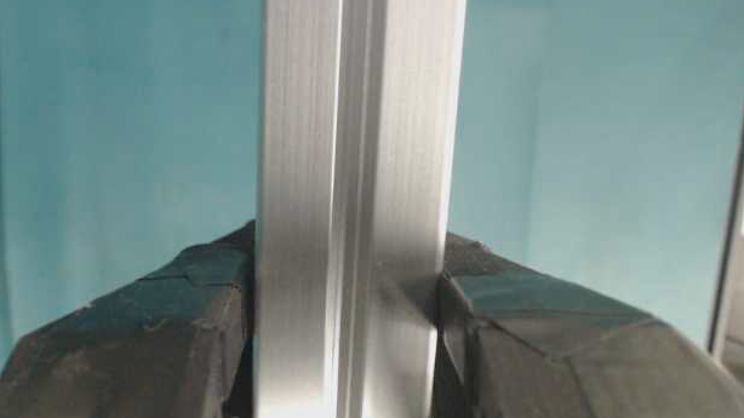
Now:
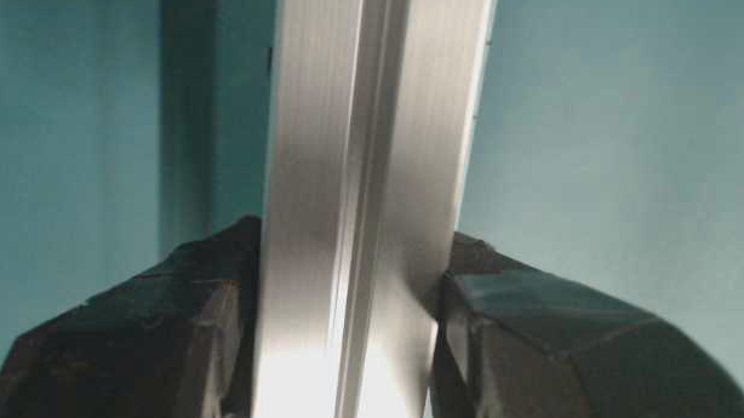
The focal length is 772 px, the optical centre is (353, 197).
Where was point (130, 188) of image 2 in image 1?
[170, 113]
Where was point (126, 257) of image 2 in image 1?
[169, 146]
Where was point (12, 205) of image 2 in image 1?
[118, 124]
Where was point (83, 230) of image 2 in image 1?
[149, 134]
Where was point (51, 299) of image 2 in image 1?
[135, 170]
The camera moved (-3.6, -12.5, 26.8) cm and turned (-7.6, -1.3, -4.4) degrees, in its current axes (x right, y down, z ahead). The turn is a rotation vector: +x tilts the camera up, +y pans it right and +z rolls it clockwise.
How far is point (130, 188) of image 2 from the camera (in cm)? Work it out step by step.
Match in image 1: (170, 113)
Lens distortion: small
Corrected for the turn = (170, 113) rotated by (7.6, 1.3, 4.4) degrees = (195, -6)
Parallax in y = -6 − 188 = -194 px
Pixels from centre = -6 − 197 = -203 px
Depth = (focal length × move down − pixels from centre × move ahead) ÷ parallax = (772 × (-12.5) − (-203) × 26.8) ÷ (-194) = (-9650 − (-5440.4)) ÷ (-194) = -4209.6 ÷ (-194) = 21.7 cm
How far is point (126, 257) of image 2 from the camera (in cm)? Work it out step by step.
Match in image 1: (169, 146)
Lens distortion: small
Corrected for the turn = (169, 146) rotated by (7.6, 1.3, 4.4) degrees = (193, 29)
Parallax in y = 29 − 257 = -228 px
Pixels from centre = 29 − 197 = -168 px
Depth = (focal length × move down − pixels from centre × move ahead) ÷ parallax = (772 × (-12.5) − (-168) × 26.8) ÷ (-228) = (-9650 − (-4502.4)) ÷ (-228) = -5147.6 ÷ (-228) = 22.6 cm
